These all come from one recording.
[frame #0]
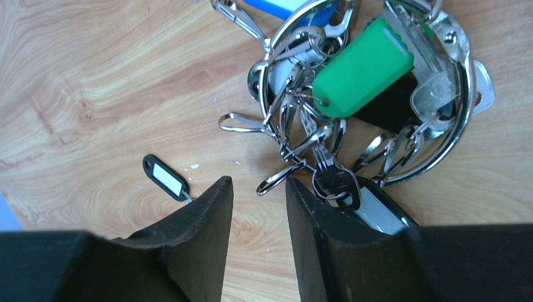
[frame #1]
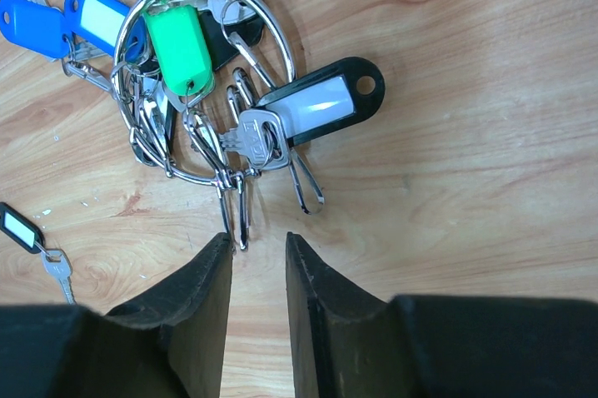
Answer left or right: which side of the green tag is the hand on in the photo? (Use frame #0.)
Left
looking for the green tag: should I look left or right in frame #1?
Left
